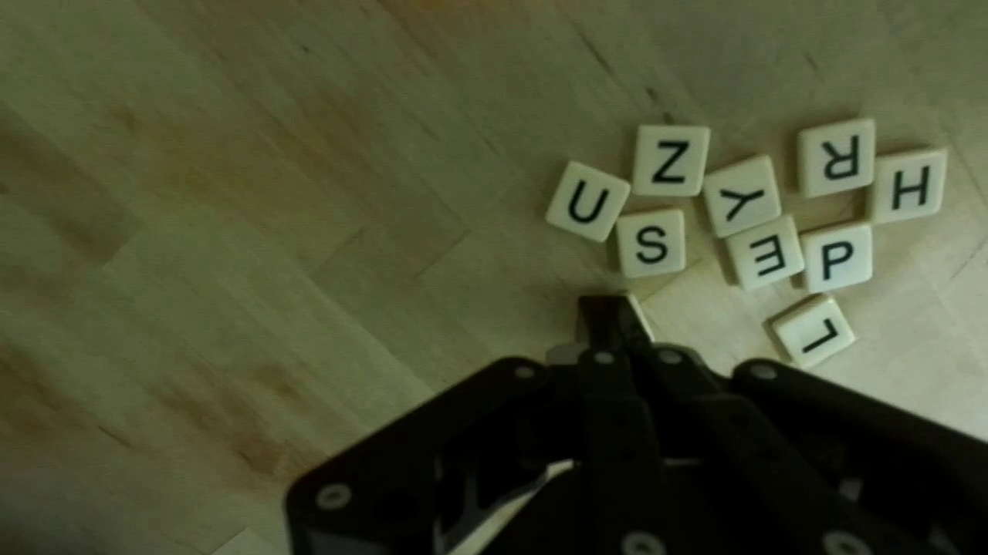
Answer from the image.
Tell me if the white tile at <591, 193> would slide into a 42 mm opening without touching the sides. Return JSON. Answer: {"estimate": true}
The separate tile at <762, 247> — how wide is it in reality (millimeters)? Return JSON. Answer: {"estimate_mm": 19}
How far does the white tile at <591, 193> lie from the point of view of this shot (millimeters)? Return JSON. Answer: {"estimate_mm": 157}
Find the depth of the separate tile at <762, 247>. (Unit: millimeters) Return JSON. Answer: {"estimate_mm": 163}
